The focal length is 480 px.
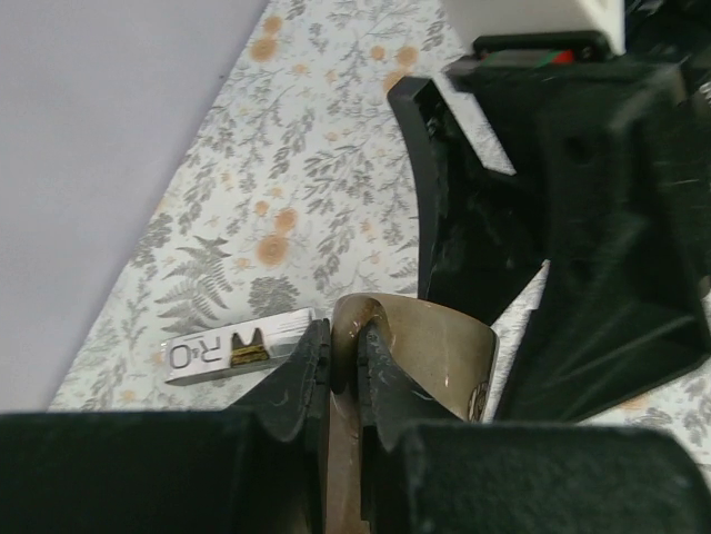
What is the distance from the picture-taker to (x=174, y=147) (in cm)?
63.3

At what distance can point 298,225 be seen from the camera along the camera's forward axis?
58.8 cm

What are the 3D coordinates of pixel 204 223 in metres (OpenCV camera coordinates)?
(-0.195, -0.056, 0.615)

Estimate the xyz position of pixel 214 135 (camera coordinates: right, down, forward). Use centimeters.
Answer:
(-19.1, -17.8, 64.5)

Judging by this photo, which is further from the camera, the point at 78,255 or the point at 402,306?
the point at 78,255

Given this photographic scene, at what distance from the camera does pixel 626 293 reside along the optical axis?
14.3 cm

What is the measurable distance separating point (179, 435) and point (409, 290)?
0.51 meters

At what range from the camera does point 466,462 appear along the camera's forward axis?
1.25 inches

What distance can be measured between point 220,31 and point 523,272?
58.5cm

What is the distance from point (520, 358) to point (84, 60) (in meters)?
0.51

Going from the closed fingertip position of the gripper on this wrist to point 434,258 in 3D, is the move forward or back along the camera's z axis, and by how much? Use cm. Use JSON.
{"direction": "forward", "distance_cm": 2.7}

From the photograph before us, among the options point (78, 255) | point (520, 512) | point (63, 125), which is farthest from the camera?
point (78, 255)

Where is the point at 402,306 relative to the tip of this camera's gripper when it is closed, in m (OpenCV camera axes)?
(0.020, -0.007, 0.012)

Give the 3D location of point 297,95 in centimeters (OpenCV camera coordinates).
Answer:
(-7.8, -22.7, 63.4)

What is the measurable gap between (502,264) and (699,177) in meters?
0.07

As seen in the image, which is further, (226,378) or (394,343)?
(226,378)

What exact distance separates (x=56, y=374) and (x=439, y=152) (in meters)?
0.62

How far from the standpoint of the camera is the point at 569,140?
11.2 cm

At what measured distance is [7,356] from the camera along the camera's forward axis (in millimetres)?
519

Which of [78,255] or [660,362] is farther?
[78,255]

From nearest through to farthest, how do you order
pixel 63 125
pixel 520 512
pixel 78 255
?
pixel 520 512 → pixel 63 125 → pixel 78 255

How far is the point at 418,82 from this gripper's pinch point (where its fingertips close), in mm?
84

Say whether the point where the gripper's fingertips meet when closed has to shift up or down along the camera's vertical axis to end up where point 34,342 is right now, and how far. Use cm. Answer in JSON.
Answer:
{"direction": "down", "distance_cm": 6.8}

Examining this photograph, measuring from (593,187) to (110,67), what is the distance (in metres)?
0.53

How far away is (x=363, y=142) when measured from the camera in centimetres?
59.6

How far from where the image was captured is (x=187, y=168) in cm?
64.1

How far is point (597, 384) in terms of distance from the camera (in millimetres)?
151
